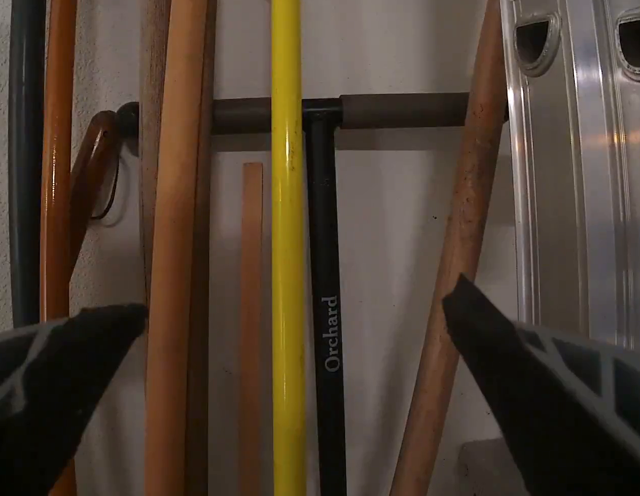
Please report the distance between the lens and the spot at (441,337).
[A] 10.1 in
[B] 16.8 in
[B] 16.8 in
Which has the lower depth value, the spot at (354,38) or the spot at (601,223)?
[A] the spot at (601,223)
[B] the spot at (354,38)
[A] the spot at (601,223)
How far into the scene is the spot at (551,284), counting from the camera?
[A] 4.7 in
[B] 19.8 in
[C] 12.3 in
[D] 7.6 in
[C] 12.3 in
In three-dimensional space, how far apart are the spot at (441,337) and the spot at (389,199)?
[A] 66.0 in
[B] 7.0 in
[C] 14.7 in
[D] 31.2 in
[B] 7.0 in
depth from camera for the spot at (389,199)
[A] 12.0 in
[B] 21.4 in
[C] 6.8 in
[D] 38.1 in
[B] 21.4 in
